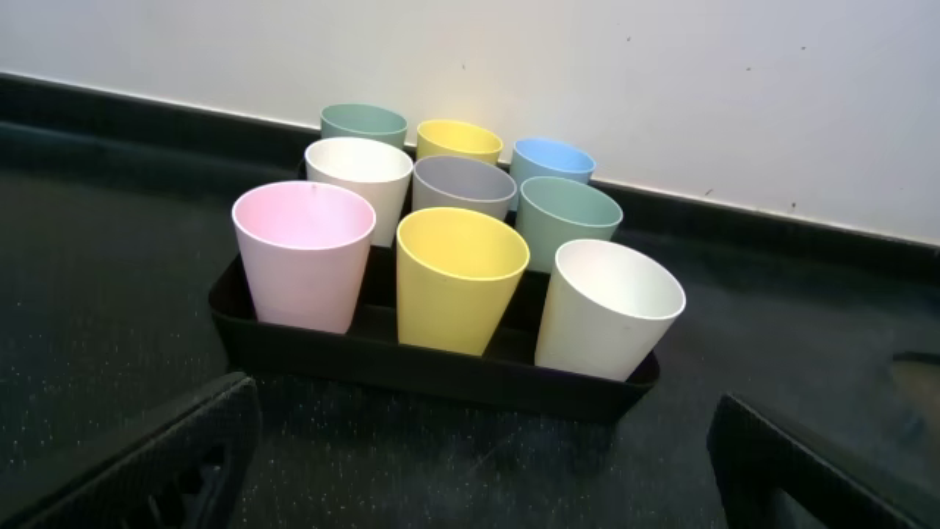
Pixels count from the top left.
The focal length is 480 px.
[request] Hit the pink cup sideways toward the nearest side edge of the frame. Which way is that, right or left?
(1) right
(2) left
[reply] 2
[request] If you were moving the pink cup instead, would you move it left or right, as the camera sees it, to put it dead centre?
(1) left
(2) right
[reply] 2
